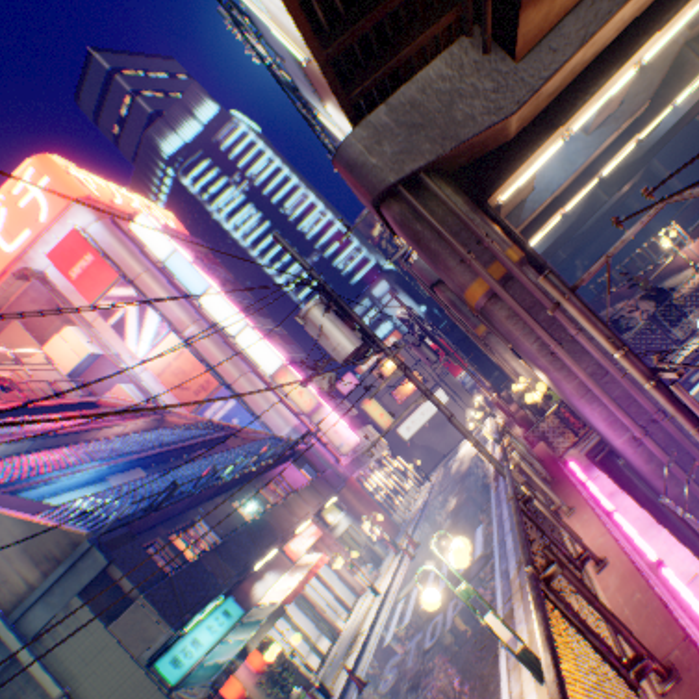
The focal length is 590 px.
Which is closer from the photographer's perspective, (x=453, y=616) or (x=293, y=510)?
(x=453, y=616)

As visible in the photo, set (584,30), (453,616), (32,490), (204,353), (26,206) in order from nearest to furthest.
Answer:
(584,30)
(453,616)
(32,490)
(204,353)
(26,206)

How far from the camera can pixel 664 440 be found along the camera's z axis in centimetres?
1191

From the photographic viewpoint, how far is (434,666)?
12.4 m

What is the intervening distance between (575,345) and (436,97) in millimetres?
6163

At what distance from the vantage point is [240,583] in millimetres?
20600

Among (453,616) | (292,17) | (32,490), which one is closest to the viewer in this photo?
(292,17)

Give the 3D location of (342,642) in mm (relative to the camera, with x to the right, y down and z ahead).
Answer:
(-98, 10673, 21933)

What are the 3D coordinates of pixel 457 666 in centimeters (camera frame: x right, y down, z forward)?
(216, 618, 1135)

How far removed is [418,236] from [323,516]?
19708 mm

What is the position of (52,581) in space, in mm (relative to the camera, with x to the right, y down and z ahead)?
(-6979, 5616, 15758)

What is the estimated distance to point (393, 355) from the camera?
50.6ft

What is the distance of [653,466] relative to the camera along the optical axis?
11945mm

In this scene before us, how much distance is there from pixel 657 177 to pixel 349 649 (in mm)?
69736

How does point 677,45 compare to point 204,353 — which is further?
point 204,353

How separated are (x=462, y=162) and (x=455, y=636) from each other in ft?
35.1

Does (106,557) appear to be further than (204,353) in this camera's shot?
No

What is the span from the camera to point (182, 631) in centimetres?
1607

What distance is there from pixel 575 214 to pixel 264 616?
39.1 meters

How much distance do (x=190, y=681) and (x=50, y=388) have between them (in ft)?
72.9

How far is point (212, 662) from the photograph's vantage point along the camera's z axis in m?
16.3

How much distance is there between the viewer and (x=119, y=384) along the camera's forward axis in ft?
120

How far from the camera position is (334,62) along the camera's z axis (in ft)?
37.6
